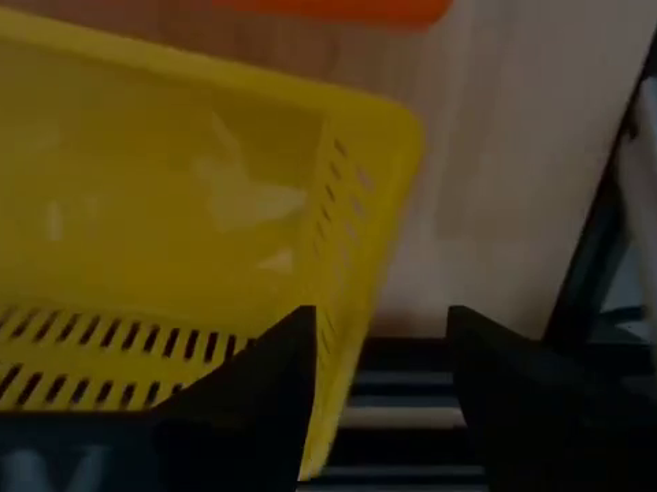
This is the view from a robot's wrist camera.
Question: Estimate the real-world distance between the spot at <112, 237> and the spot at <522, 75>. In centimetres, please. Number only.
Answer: 13.9

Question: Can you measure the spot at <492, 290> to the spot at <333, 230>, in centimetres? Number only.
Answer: 7.6

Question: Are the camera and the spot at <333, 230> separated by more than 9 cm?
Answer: yep

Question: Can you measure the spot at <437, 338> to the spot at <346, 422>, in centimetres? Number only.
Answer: 4.9

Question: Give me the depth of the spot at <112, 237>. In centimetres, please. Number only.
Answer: 14.7

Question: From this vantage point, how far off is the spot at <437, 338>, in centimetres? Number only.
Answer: 17.4

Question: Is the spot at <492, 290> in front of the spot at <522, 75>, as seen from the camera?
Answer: nope

